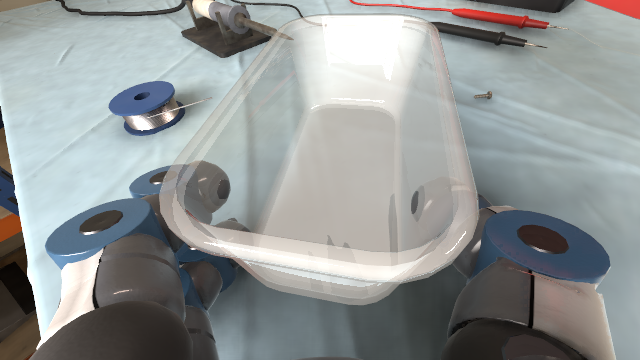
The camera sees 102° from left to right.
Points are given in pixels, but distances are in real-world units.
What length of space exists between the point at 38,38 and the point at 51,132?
0.331 metres

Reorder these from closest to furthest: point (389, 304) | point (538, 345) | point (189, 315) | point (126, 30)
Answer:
point (538, 345), point (189, 315), point (389, 304), point (126, 30)

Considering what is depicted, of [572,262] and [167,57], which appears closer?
[572,262]

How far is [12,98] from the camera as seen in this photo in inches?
10.42

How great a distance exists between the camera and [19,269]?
2.586ft

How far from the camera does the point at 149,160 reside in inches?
7.15

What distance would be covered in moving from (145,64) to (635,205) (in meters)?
0.419

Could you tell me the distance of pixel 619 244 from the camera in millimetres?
116

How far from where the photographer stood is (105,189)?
164 millimetres

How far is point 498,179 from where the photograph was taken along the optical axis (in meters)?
0.145

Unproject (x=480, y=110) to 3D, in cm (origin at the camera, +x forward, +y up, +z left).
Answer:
(18.7, 5.0, -11.6)

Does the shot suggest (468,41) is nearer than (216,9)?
Yes

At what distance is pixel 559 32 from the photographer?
0.875 feet

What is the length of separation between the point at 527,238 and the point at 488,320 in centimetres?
2.7

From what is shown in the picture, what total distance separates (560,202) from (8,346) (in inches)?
43.85

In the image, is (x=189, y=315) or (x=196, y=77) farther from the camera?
(x=196, y=77)

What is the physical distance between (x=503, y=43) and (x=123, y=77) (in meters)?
0.389

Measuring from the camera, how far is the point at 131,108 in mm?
190

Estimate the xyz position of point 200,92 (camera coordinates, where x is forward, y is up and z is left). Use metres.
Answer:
(0.242, 0.082, 0.112)

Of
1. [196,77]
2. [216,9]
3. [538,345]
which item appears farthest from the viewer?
[216,9]

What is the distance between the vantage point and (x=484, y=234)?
0.243ft

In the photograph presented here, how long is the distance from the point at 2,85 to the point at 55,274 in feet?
1.028

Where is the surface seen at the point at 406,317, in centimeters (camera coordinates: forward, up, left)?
(10.2, -5.4, -3.4)
